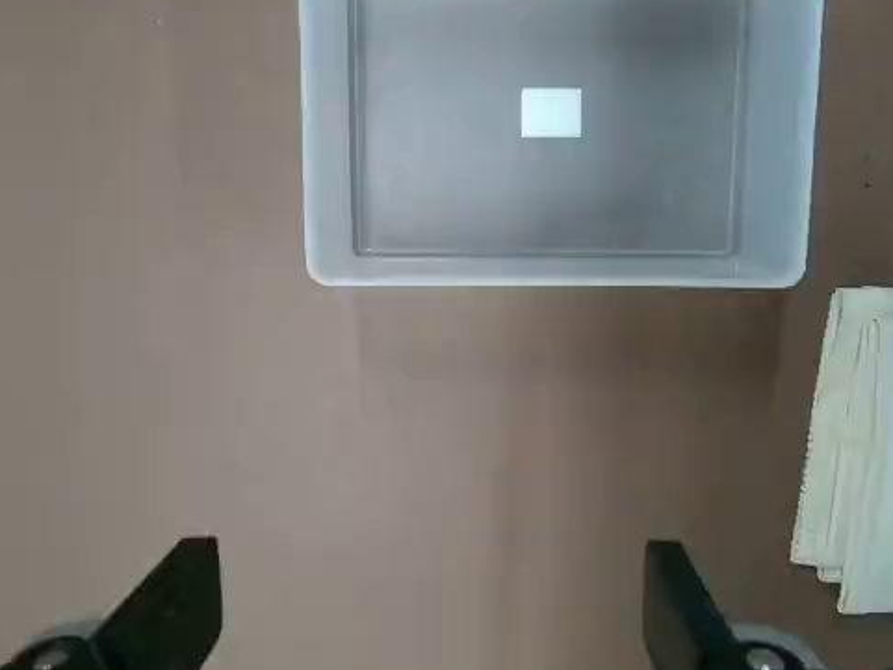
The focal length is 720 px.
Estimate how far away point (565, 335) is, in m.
0.572
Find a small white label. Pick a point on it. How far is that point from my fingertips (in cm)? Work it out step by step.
Where the fingertips would meet: at (436, 552), depth ≈ 15.6 cm
Small white label: at (552, 112), depth ≈ 55.1 cm
Ahead = object depth - fingertip depth = 55.1 - 15.6 = 39.5 cm
Right of the fingertips ≈ 6.8 cm
Down from the fingertips ≈ -20.8 cm
Distance = sqrt(ahead^2 + right^2 + down^2) = sqrt(39.5^2 + 6.8^2 + (-20.8)^2) = 45.2 cm
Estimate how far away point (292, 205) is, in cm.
56.1
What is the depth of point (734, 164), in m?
0.554
